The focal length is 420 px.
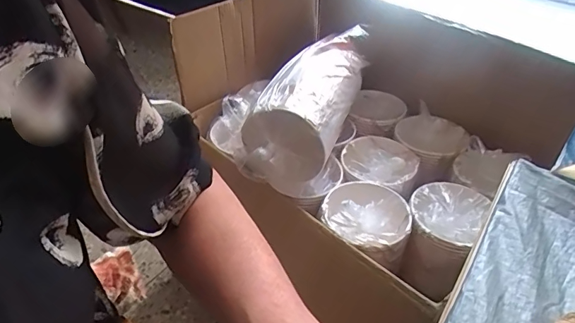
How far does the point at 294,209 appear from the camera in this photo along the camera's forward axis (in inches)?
30.55

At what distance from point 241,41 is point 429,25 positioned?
46.1 centimetres

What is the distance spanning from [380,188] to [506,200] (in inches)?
13.10

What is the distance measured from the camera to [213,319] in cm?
109.0

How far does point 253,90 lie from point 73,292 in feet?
2.75

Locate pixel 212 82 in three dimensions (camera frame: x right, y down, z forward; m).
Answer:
(-0.188, -0.199, 1.047)

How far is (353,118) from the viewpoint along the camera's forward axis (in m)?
0.99

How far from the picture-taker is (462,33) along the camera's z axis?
3.284 ft

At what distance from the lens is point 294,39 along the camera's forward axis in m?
1.18

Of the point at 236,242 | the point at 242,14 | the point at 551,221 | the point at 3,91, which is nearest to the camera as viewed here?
the point at 3,91

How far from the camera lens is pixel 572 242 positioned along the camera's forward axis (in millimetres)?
490

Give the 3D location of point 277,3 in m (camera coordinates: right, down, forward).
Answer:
(-0.028, -0.459, 1.209)

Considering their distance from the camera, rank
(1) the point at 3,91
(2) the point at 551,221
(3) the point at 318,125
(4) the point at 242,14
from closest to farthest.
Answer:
(1) the point at 3,91, (2) the point at 551,221, (3) the point at 318,125, (4) the point at 242,14

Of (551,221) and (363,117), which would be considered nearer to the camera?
(551,221)

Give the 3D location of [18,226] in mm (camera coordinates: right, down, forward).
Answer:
(-138, 34, 215)

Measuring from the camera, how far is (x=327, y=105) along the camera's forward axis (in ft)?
2.54

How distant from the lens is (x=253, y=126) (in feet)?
2.48

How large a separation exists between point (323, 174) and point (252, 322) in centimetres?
59.7

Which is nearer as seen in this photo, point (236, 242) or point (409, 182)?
point (236, 242)

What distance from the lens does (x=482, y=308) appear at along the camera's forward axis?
1.319 ft

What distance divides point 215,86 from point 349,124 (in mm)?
345

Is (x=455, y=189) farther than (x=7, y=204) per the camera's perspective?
Yes

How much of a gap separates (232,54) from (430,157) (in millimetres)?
528
